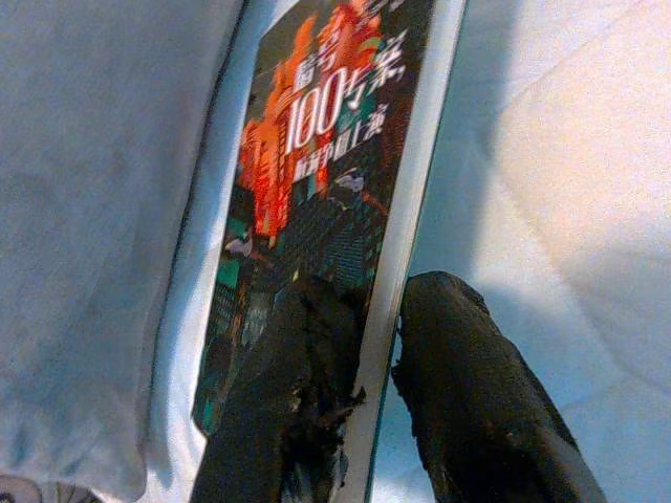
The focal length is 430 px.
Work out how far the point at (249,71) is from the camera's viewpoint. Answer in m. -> 0.254 metres
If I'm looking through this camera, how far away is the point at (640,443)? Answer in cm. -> 10.7 centimetres
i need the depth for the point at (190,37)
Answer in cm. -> 22.3 centimetres
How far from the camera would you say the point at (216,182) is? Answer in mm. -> 246 millimetres
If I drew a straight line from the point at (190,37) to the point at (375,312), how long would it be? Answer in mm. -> 202 millimetres
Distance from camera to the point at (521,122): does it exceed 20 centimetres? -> nope
